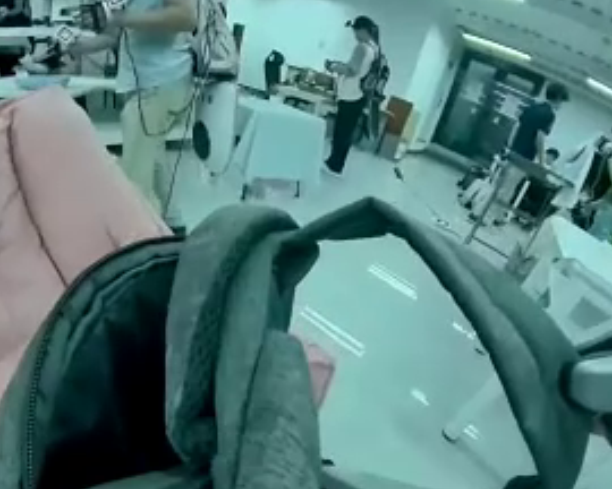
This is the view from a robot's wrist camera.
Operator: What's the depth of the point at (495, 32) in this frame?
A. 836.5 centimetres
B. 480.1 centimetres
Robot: B
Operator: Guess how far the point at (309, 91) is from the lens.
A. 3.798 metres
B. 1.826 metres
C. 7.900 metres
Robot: A
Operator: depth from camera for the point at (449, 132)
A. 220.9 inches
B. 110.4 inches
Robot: A
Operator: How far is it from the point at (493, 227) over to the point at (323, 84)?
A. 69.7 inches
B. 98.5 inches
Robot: B
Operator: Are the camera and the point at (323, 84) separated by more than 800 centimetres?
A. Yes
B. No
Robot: B
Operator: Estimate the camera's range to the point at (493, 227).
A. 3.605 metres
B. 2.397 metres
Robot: A
